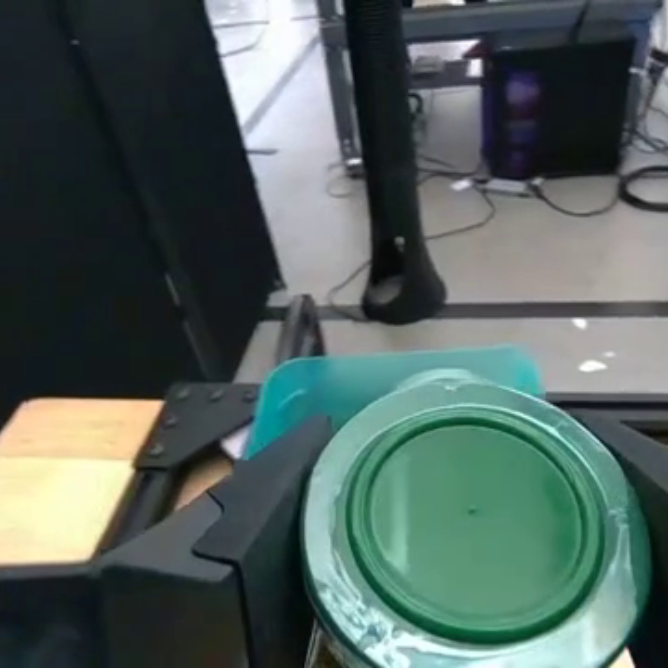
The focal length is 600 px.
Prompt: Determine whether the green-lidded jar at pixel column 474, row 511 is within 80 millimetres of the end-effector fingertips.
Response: yes

